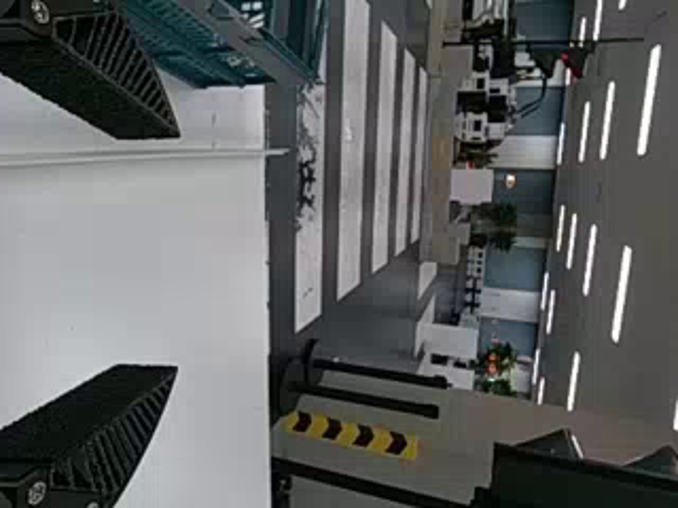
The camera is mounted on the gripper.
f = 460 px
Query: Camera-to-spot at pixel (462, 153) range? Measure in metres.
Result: About 9.90 metres.
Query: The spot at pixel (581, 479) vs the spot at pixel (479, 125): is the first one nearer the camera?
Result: Yes.
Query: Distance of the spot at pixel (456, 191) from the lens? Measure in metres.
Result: About 8.75 metres.
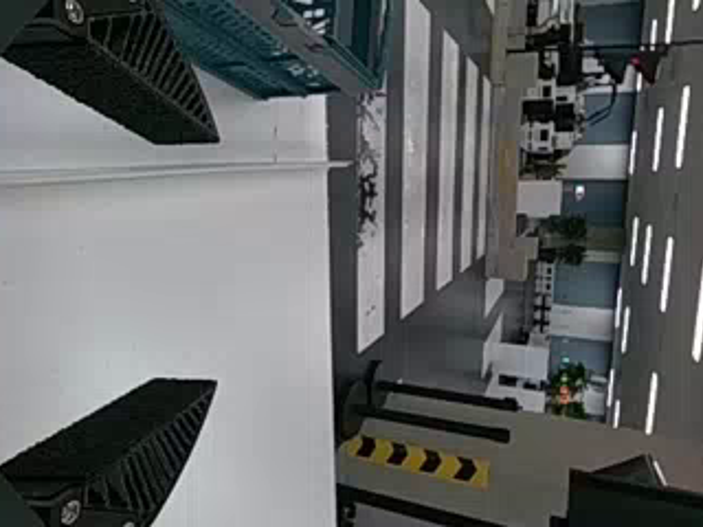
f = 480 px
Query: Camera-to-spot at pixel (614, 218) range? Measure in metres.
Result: About 12.58 metres.
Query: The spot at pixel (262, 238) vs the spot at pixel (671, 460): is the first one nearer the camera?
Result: Yes.
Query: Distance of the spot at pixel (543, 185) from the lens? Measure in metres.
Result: About 8.33 metres.
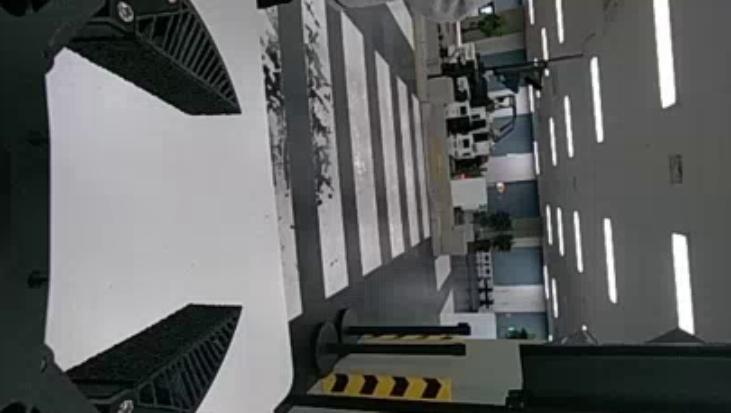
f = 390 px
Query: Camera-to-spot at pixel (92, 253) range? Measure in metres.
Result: About 0.39 metres.
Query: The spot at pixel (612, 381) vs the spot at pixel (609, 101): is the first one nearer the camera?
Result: Yes.
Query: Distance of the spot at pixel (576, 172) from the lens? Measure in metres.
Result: About 7.57 metres.
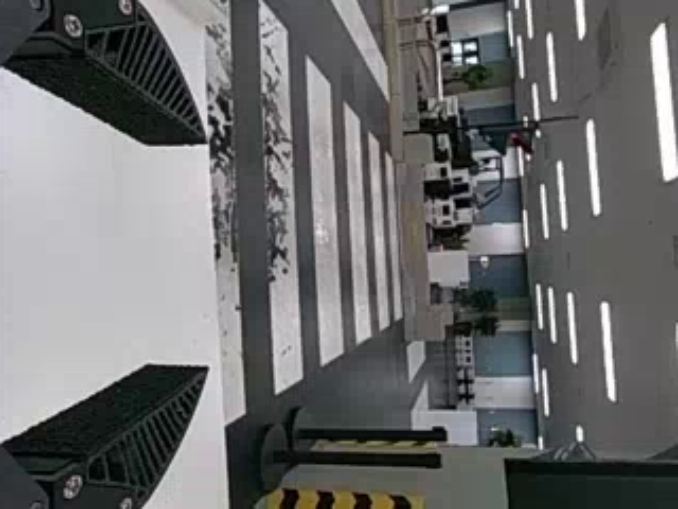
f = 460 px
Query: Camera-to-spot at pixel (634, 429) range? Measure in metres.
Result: About 4.87 metres.
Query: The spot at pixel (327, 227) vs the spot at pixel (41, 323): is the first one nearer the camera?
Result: No.
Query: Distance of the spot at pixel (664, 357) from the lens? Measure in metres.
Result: About 3.95 metres.
